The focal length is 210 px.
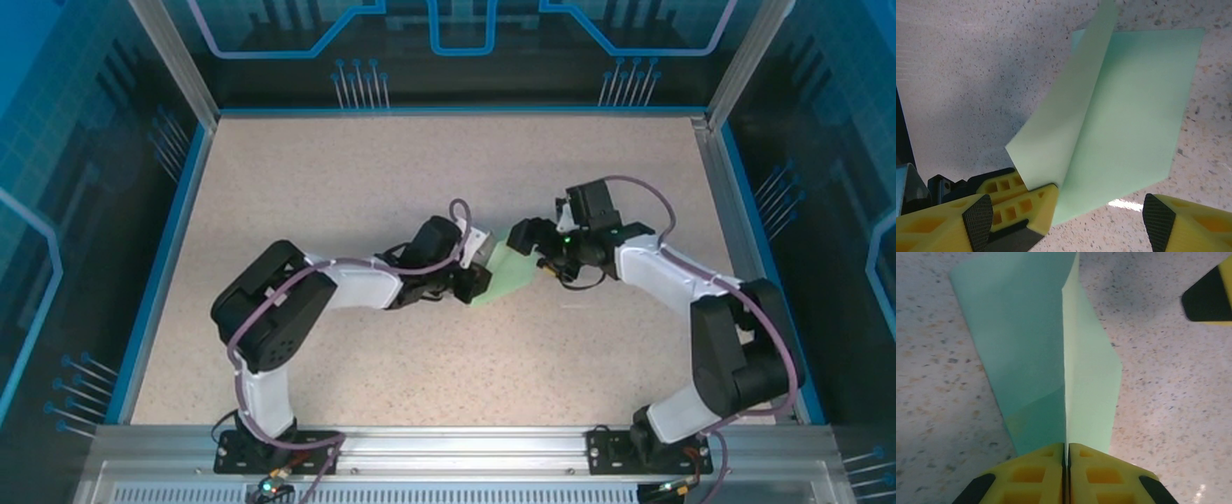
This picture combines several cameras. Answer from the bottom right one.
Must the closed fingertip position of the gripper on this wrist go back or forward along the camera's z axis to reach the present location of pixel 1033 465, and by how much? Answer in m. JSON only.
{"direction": "back", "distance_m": 0.023}

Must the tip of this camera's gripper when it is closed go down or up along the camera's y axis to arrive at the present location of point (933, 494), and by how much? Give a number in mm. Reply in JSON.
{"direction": "down", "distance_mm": 20}

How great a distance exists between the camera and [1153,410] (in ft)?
0.51

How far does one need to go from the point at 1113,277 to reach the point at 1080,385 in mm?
111

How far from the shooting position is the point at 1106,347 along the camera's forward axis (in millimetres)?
157

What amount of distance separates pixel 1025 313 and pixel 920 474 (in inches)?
4.26

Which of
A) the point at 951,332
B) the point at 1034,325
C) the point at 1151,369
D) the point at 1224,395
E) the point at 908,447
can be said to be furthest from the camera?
the point at 1224,395

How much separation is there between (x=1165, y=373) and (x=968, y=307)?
158 mm

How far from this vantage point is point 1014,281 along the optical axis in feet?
0.47

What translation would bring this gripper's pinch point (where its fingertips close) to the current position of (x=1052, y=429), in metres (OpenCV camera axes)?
(-0.008, -0.004, 0.028)

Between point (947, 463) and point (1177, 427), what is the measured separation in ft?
0.52

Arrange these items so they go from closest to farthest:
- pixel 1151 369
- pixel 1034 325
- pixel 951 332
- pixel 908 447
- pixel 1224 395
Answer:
pixel 908 447
pixel 951 332
pixel 1034 325
pixel 1151 369
pixel 1224 395

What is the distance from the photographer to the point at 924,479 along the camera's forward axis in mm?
95

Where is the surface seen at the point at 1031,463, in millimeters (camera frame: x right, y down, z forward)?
(-11, 30, 70)

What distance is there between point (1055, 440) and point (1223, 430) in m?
0.15

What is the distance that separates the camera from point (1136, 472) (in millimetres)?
64

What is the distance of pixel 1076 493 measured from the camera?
55 mm

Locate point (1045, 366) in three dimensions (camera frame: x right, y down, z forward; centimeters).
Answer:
(-1.2, -0.7, 13.3)

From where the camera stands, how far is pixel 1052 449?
8.1 cm

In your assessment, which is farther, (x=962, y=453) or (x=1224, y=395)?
(x=1224, y=395)

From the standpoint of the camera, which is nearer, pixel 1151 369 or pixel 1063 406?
pixel 1063 406

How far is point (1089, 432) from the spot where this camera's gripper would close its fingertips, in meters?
0.04

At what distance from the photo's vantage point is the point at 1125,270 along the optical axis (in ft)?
0.64

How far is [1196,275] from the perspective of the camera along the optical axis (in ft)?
0.78

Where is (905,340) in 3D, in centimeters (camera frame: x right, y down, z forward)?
(-8.6, -2.0, 10.9)

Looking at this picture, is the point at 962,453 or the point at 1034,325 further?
the point at 1034,325

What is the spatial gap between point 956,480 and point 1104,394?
3.96 inches
